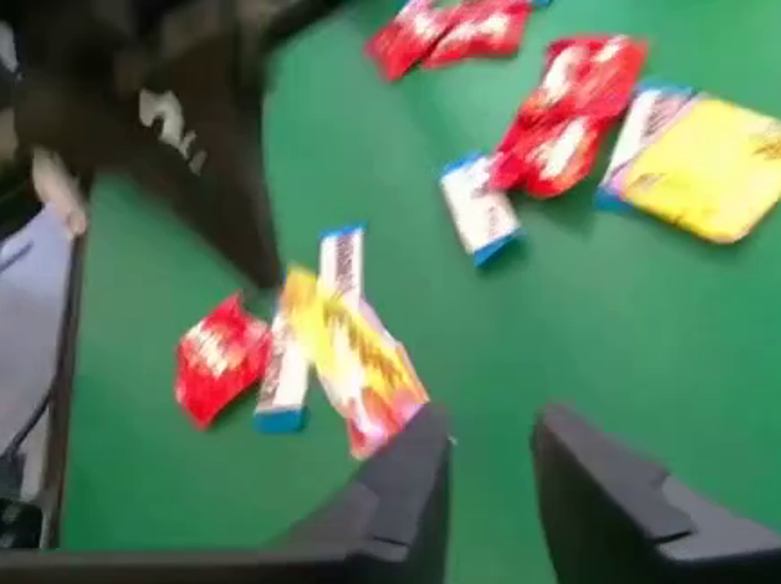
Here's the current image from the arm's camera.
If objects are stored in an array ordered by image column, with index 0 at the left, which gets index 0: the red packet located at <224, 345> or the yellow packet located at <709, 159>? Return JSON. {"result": "the red packet"}
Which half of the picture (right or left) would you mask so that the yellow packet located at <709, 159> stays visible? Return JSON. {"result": "left"}
